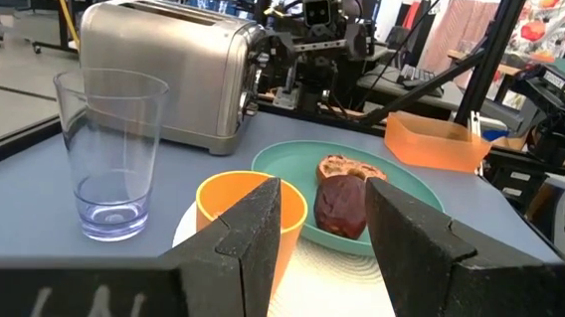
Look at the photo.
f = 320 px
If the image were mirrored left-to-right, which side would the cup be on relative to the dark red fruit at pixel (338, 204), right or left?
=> Right
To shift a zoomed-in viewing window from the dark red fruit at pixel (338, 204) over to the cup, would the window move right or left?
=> Left
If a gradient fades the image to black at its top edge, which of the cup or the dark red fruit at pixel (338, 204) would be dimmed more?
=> The cup
